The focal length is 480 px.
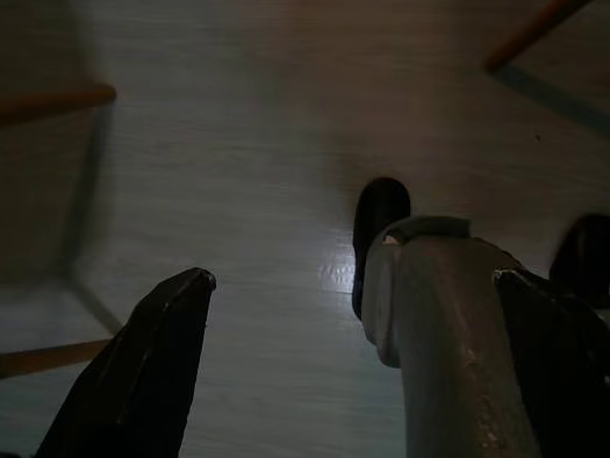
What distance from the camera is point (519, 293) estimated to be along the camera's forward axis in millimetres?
100

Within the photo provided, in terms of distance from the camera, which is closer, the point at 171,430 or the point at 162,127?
the point at 171,430

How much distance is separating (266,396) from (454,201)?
14.78 inches

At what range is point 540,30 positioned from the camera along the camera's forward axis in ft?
1.621

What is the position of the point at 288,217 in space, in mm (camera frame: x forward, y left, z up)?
(625, 21, 15)

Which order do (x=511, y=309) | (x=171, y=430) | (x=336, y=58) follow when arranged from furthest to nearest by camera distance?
(x=336, y=58) > (x=511, y=309) > (x=171, y=430)

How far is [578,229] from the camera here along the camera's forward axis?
22.72 inches

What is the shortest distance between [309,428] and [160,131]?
462 millimetres

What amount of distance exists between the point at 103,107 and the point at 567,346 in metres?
0.679

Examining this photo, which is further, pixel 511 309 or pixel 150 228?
pixel 150 228

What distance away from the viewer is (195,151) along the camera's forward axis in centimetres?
63.2

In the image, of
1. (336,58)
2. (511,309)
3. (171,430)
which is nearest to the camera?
(171,430)

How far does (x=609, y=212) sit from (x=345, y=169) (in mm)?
337

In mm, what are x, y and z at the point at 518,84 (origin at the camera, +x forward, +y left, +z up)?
(571, -263, 178)

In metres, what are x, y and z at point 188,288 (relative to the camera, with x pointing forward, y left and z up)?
(0.096, 0.023, -0.012)

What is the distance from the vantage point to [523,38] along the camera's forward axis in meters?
0.522

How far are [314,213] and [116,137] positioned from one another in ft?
0.950

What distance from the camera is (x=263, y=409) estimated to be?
0.676m

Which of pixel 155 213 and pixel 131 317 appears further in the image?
pixel 155 213

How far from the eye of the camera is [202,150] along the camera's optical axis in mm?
631

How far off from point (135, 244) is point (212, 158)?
16.6 centimetres

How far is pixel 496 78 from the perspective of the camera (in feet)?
1.883

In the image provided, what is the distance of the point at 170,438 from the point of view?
3.22 inches
